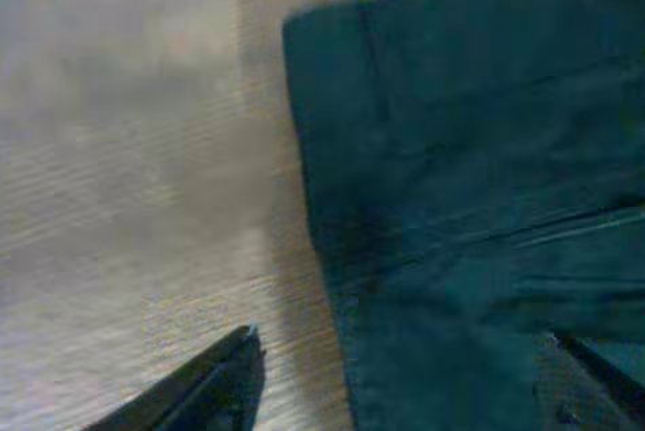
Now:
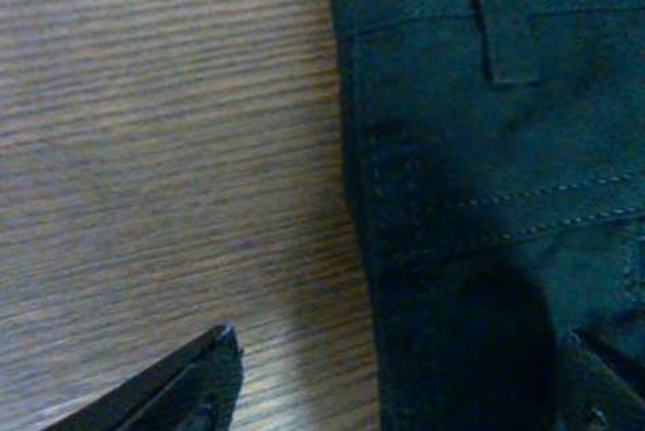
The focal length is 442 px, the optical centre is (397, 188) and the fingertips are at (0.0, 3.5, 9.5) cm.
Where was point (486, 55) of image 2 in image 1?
[392, 138]
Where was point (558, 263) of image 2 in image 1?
[460, 267]
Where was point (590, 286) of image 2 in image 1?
[485, 281]
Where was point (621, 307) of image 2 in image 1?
[510, 295]
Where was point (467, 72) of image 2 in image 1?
[380, 151]
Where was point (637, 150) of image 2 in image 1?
[507, 186]
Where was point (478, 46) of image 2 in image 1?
[385, 134]
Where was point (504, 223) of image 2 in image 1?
[417, 245]
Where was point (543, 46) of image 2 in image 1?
[431, 126]
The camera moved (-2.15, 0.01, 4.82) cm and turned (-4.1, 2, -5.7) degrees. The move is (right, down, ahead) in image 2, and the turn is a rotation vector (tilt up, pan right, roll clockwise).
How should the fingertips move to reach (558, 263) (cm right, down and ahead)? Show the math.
Same point in image 1: (460, 267)
Lens distortion: small
Corrected for the turn = (460, 267) rotated by (4.1, -2, 5.7) degrees = (437, 240)
Parallax in x = 437 - 558 = -121 px
Pixels from centre = 437 - 397 = 40 px
Depth = (focal length * move right - pixels from centre * move ahead) / parallax = (442 * (-2.15) - 40 * 4.82) / (-121) = (-950.3 - 192.8) / (-121) = -1143.1 / (-121) = 9.4 cm
Right of the camera = (x - centre x) * depth / focal length = (558 - 397) * 9.4 / 442 = 3.4 cm
Down from the camera = (y - centre y) * depth / focal length = (263 - 188) * 9.4 / 442 = 1.6 cm
Offset = (right, down, depth) - fingertips = (3.4, 1.6, 9.4) - (0.0, 3.5, 9.5) = (3.4, -1.9, -0.1) cm
Between the fingers? maybe
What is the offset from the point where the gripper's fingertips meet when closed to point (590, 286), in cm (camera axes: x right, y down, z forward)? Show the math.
Same point in image 1: (485, 281)
Lens distortion: small
Corrected for the turn = (485, 281) rotated by (4.1, -2, 5.7) degrees = (460, 255)
Parallax in x = 460 - 590 = -130 px
Pixels from centre = 460 - 397 = 63 px
Depth = (focal length * move right - pixels from centre * move ahead) / parallax = (442 * (-2.15) - 63 * 4.82) / (-130) = (-950.3 - 303.66) / (-130) = -1253.96 / (-130) = 9.6 cm
Right of the camera = (x - centre x) * depth / focal length = (590 - 397) * 9.6 / 442 = 4.2 cm
Down from the camera = (y - centre y) * depth / focal length = (286 - 188) * 9.6 / 442 = 2.1 cm
Offset = (right, down, depth) - fingertips = (4.2, 2.1, 9.6) - (0.0, 3.5, 9.5) = (4.2, -1.4, 0.1) cm
Between the fingers? maybe
